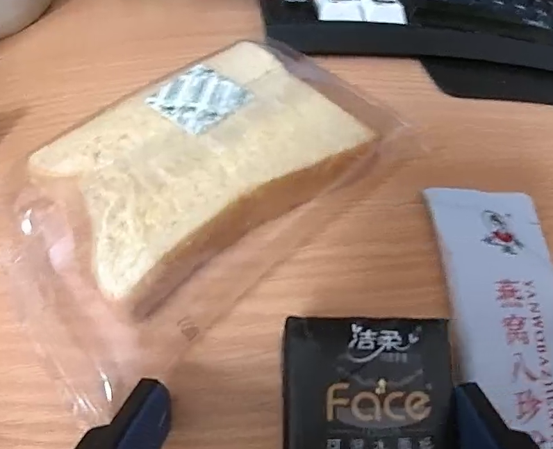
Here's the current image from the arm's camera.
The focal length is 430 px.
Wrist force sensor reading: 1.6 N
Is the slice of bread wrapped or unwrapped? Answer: Wrapped in clear plastic
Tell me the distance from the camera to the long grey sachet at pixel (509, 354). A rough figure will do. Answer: 12 cm
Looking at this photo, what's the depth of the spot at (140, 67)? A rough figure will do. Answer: 20 cm
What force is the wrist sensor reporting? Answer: The wrist sensor is reporting a force of 1.6 N.
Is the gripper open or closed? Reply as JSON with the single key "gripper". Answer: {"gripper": "open"}
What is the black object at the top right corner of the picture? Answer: It is a computer keyboard.
